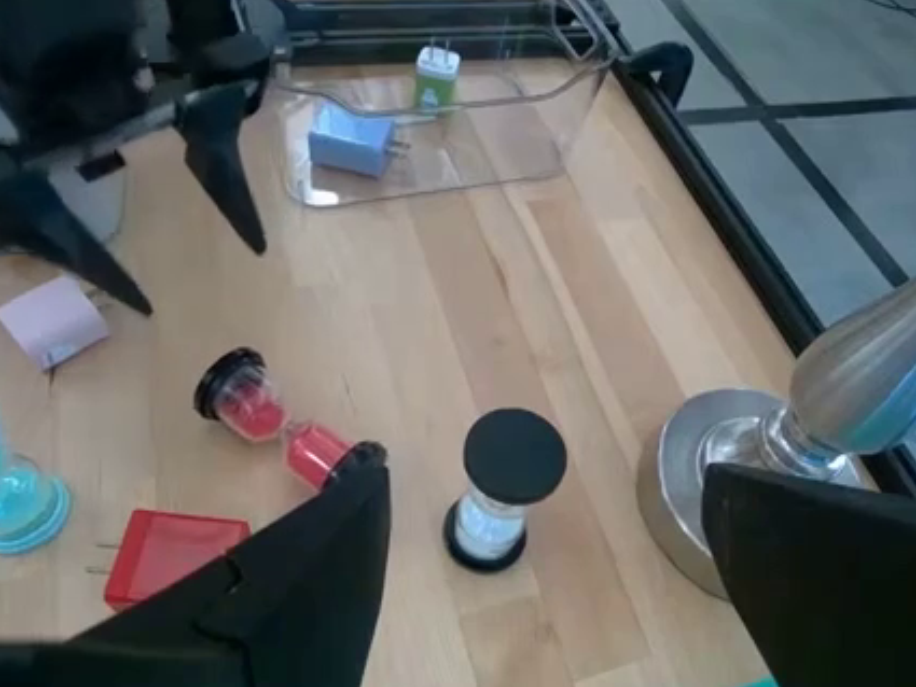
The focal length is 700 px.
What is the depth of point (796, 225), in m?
1.97
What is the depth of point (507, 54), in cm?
66.1
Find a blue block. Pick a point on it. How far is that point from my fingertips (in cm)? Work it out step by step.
Where the fingertips would meet: at (558, 498), depth ≈ 10.9 cm
Blue block: at (348, 136), depth ≈ 51.4 cm
Ahead = object depth - fingertip depth = 51.4 - 10.9 = 40.5 cm
Right of the fingertips ≈ -11.5 cm
Down from the fingertips ≈ -19.7 cm
Total distance = √(ahead² + right² + down²) = √(40.5² + (-11.5)² + (-19.7)²) = 46.5 cm
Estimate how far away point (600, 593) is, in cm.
38.6
